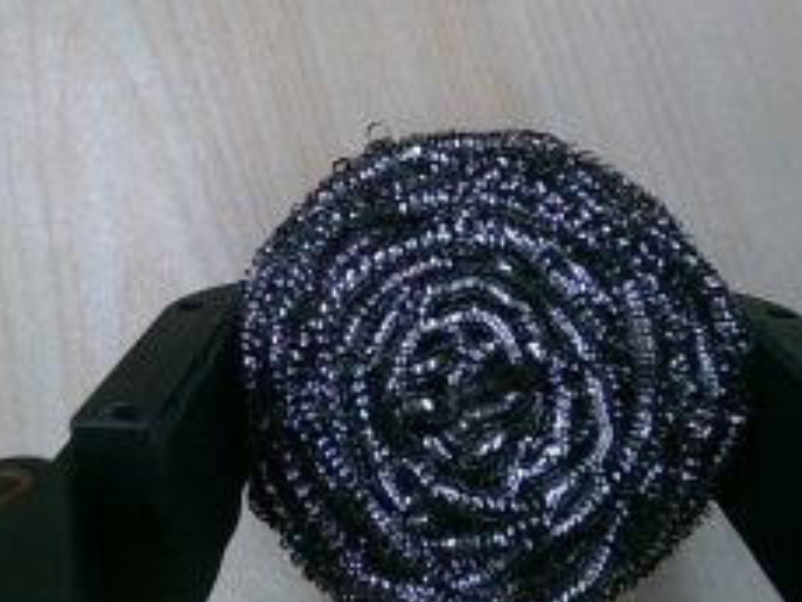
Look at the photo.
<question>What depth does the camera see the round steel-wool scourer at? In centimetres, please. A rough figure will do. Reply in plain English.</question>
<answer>7 cm or so.</answer>
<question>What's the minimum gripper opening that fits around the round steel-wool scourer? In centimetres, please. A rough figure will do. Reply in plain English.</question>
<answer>Close to 5 cm.</answer>
